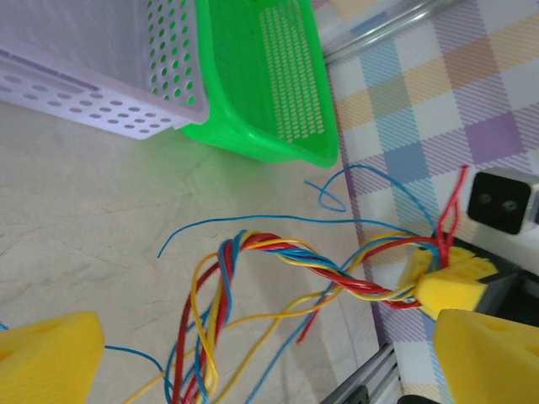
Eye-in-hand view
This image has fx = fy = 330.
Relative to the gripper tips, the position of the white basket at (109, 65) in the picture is higher.
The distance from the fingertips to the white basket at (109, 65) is 30.5cm.
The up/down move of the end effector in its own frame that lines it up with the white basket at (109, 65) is 5.4cm up.
